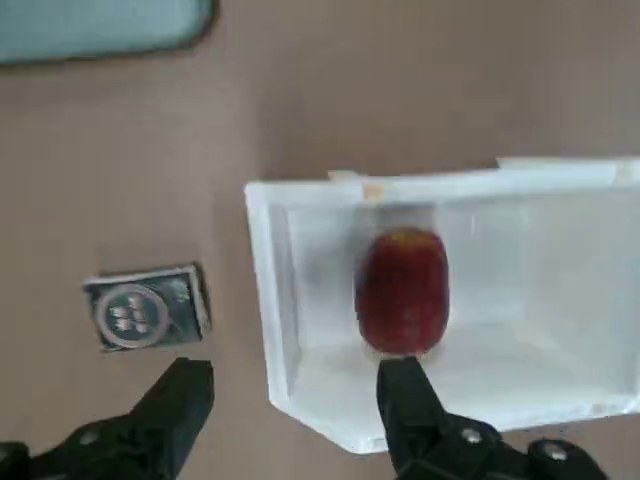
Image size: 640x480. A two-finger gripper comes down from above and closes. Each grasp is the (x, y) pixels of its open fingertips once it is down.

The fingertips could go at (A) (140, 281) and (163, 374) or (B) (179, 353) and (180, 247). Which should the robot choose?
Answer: B

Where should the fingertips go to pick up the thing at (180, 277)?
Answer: [[142, 254], [160, 350]]

